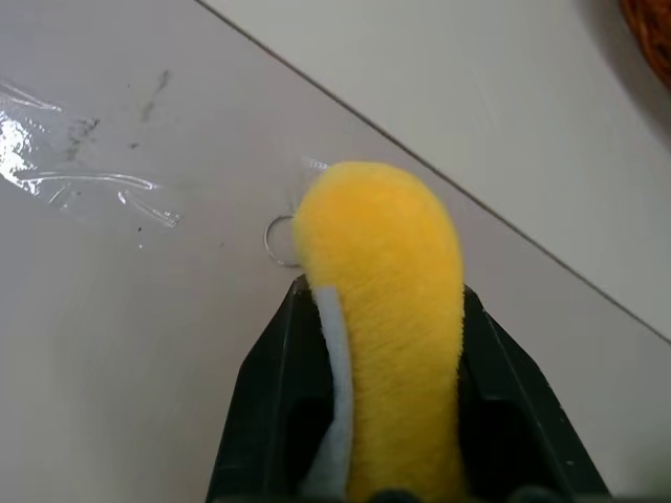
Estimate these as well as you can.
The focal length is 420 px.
lens-to-pixel (419, 194) distance = 8.0 centimetres.
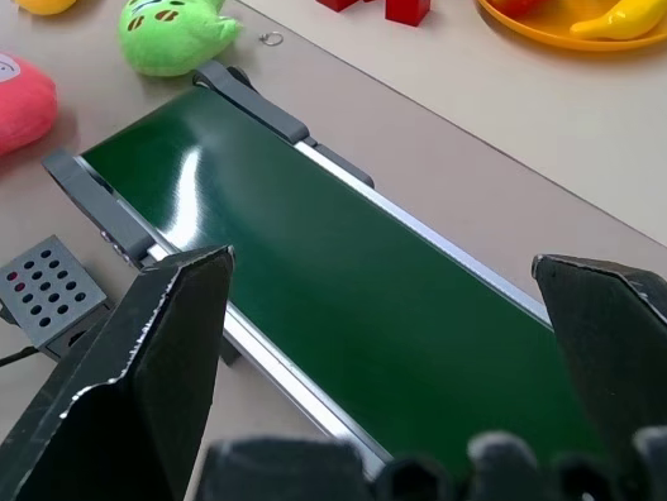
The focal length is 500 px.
lens-to-pixel (170, 132) distance = 27.3 centimetres.
